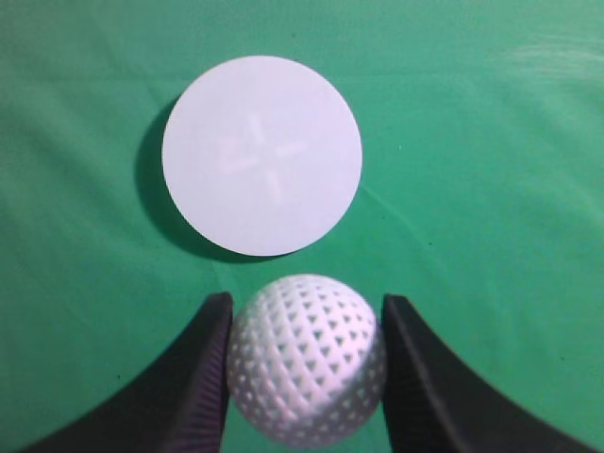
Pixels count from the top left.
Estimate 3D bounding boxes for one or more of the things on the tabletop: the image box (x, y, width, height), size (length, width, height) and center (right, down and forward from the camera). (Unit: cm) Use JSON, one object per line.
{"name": "white round disc", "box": [162, 56, 200, 200], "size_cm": [11.4, 11.2, 1.6], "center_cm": [-2.2, -4.1, 27.4]}

